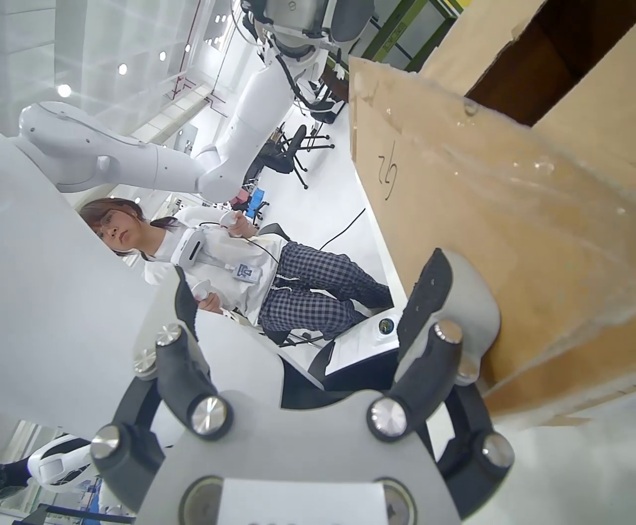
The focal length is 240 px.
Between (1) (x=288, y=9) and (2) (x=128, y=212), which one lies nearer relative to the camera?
(1) (x=288, y=9)

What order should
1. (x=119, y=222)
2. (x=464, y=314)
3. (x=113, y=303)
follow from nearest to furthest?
(x=464, y=314)
(x=113, y=303)
(x=119, y=222)

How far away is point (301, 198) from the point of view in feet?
9.78

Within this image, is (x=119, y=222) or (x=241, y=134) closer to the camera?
(x=241, y=134)

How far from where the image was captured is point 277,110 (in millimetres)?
414

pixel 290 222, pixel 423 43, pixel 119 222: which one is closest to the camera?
pixel 119 222

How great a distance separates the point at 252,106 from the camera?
0.41m

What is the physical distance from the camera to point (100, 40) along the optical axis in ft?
10.99

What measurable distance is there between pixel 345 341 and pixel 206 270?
58.0 centimetres

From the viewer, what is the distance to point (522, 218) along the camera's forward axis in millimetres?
65

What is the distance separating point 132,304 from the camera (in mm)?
310

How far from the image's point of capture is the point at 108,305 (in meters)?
0.28

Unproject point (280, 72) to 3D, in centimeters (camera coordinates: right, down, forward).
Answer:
(-4.2, -27.8, 35.1)

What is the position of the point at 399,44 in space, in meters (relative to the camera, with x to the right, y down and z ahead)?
(0.619, -1.402, 1.477)

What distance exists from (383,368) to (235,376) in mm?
471

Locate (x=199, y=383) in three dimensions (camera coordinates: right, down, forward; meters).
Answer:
(-0.031, 0.037, 0.067)

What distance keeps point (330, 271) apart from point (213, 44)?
6.62 metres

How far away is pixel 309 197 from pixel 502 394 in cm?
279.7

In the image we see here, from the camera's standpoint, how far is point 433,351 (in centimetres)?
6.8

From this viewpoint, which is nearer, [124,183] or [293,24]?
[293,24]

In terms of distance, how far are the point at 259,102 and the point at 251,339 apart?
414 mm

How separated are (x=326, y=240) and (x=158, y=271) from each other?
133.0 cm

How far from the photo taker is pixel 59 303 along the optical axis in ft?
0.80
